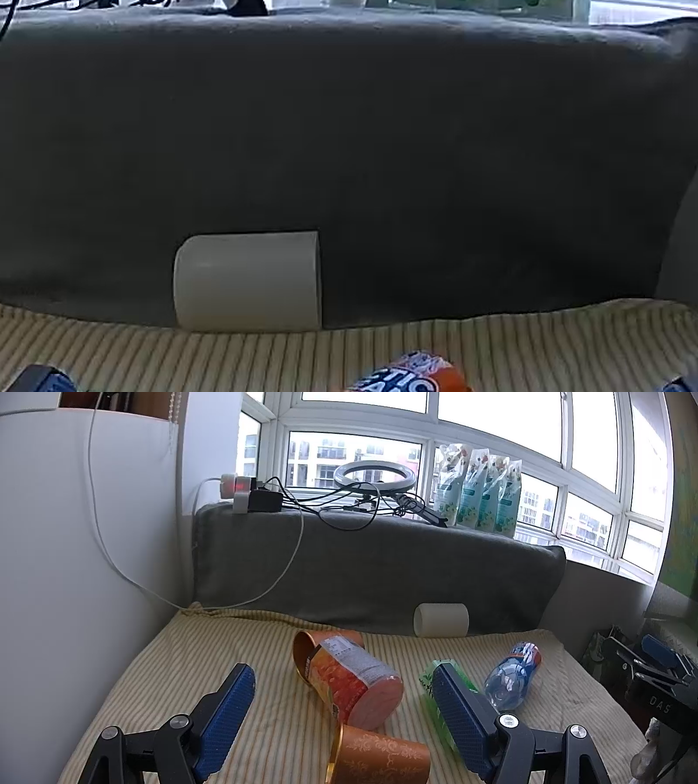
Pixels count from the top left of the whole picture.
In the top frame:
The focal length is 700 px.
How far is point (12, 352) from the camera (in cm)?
41.4
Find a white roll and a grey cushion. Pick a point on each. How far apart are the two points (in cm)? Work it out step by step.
White roll: at (250, 283), depth ≈ 45.2 cm
Grey cushion: at (232, 144), depth ≈ 47.8 cm
Offset in the image plane ≈ 9.3 cm
Depth offset = 47.8 - 45.2 = 2.6 cm
Total distance = sqrt(offset in the image plane^2 + depth offset^2) = sqrt(9.3^2 + 2.6^2) = 9.7 cm
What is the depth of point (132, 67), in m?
0.463
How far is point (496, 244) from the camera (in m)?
0.506
